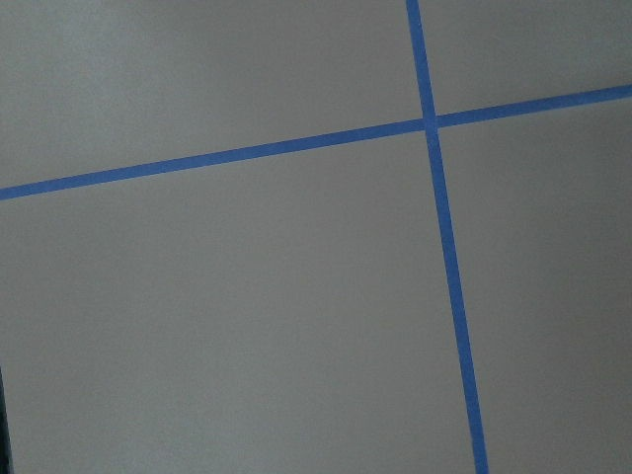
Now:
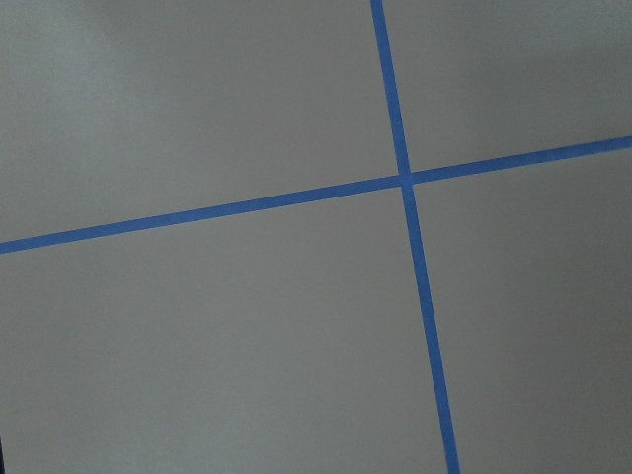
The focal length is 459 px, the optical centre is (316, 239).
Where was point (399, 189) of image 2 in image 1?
[423, 133]
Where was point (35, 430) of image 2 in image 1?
[39, 382]
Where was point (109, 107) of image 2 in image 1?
[122, 47]
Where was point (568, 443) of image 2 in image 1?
[597, 399]
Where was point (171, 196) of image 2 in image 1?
[185, 139]
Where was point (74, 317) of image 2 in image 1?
[82, 265]
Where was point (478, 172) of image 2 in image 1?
[506, 115]
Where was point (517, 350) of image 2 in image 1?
[545, 300]
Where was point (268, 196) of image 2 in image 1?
[286, 139]
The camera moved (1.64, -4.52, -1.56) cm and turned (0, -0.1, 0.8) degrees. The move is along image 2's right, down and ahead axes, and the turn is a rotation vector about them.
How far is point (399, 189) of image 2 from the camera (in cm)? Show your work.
Same point in image 1: (423, 133)
Lens distortion: small
Without the rotation = (423, 133) rotated by (0, 0.1, -0.8) degrees = (422, 131)
Disparity in y = 131 - 189 = -58 px
Pixels from centre = 131 - 239 = -108 px
Depth = (focal length × move down - pixels from centre × move ahead) / disparity = (459 × (-4.52) - (-108) × (-1.56)) / (-58) = (-2074.68 - 168.48) / (-58) = -2243.16 / (-58) = 38.7 cm
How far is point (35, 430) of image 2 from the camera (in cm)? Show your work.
Same point in image 1: (39, 382)
Lens distortion: small
Without the rotation = (39, 382) rotated by (0, 0.1, -0.8) degrees = (42, 386)
Disparity in y = 386 - 430 = -44 px
Pixels from centre = 386 - 239 = 147 px
Depth = (focal length × move down - pixels from centre × move ahead) / disparity = (459 × (-4.52) - 147 × (-1.56)) / (-44) = (-2074.68 - (-229.32)) / (-44) = -1845.36 / (-44) = 41.9 cm
